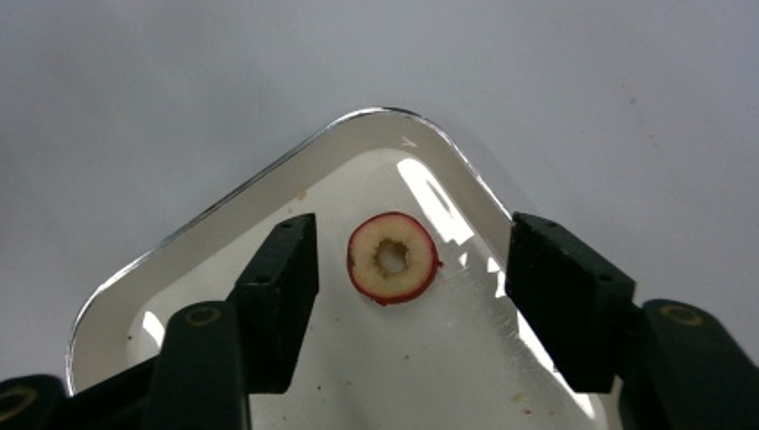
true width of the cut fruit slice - 2.7 centimeters
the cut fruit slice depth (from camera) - 12.5 centimeters
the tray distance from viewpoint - 13.2 centimeters
